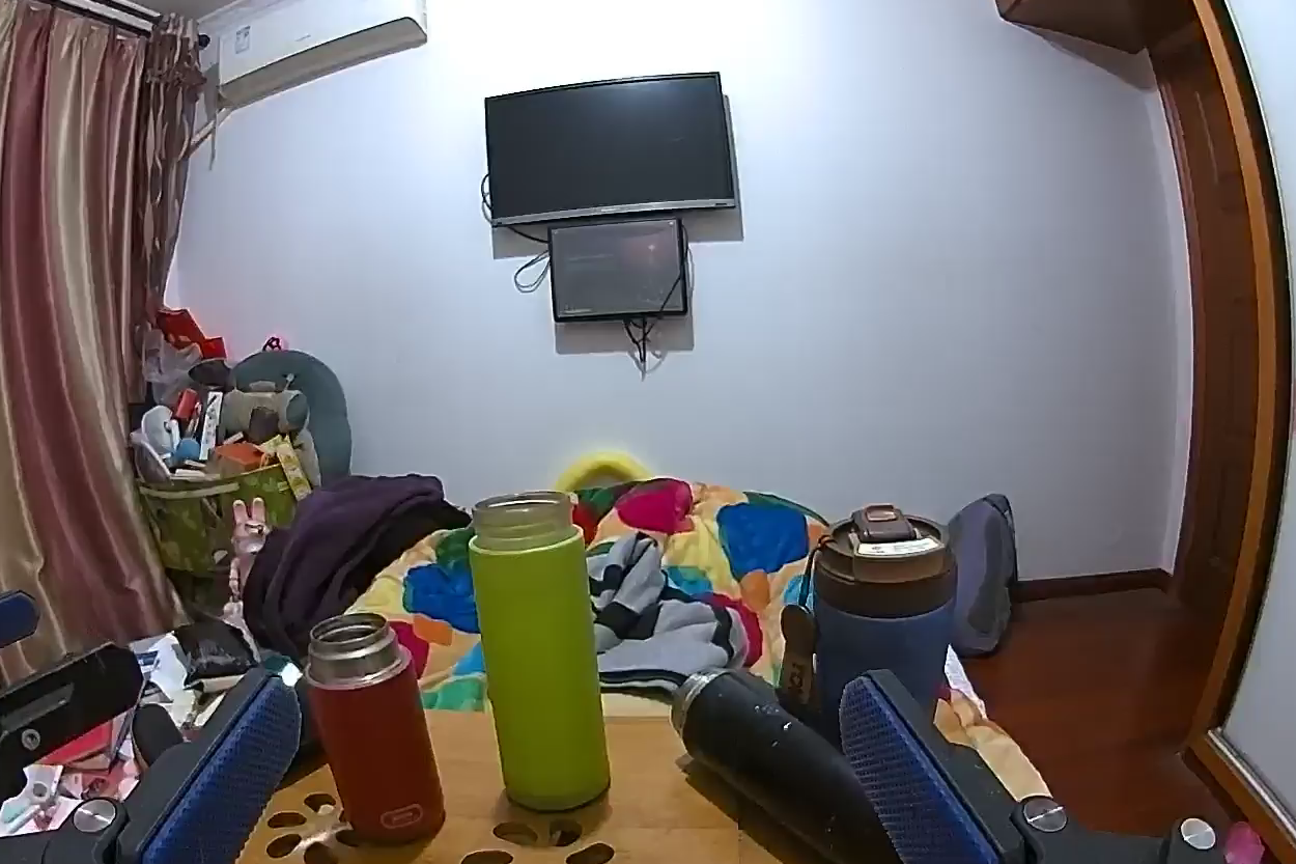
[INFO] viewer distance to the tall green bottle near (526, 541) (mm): 322
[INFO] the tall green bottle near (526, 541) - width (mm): 60
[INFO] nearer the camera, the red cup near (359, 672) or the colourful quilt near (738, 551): red cup
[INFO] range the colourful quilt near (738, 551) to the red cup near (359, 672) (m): 0.815
